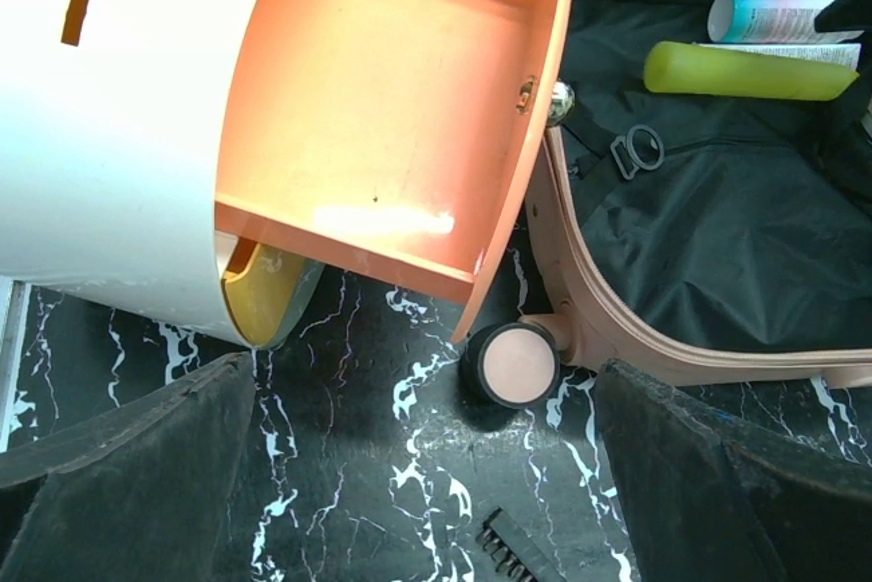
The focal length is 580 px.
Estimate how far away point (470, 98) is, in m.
0.281
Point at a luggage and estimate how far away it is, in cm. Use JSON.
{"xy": [744, 266], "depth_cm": 45.4}
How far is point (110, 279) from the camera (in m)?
0.252
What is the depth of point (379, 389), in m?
0.398
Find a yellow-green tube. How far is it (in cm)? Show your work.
Pixel: (689, 70)
Edge pixels: (646, 65), (852, 80)
Apparent size = √((852 - 646)² + (80 - 65)²) = 207 px
Physical size ≈ 18.8 cm
Depth = focal length × physical size / apparent size = 580 × 18.8 / 207 = 52.7 cm
